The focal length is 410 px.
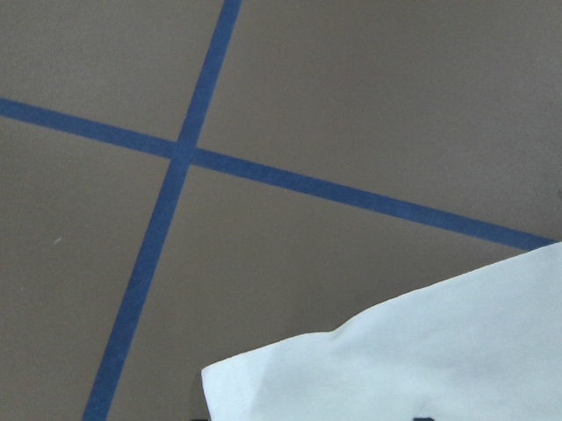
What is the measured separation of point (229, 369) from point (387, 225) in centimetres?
10.6

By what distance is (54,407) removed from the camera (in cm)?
17.7

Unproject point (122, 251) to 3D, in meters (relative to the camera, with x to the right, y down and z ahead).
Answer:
(-0.077, 0.019, 0.197)

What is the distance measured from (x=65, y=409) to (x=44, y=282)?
0.187 ft

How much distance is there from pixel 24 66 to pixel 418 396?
10.26 inches

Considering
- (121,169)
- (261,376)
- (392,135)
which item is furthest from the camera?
(392,135)

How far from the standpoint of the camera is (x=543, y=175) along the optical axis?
231 millimetres

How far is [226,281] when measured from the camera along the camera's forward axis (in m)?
0.198

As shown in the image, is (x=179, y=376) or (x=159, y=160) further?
(x=159, y=160)

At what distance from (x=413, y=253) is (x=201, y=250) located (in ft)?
0.354

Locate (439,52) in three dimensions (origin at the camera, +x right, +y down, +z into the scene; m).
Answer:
(0.096, -0.098, 0.247)

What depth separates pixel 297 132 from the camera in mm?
223

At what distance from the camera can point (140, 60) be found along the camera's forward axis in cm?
22.6

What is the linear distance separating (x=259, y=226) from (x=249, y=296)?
0.035m

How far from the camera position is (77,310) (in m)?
0.188

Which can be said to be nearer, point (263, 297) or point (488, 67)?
point (263, 297)

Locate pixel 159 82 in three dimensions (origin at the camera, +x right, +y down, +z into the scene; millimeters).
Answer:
(-67, -71, 224)

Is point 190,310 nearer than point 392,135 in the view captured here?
Yes

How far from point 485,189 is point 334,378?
131 mm

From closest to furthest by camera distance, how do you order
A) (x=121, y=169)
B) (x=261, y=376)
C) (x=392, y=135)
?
(x=261, y=376) < (x=121, y=169) < (x=392, y=135)

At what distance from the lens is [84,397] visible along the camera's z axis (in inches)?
7.05

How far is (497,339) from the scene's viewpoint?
0.200 m

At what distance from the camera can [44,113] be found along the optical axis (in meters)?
0.212
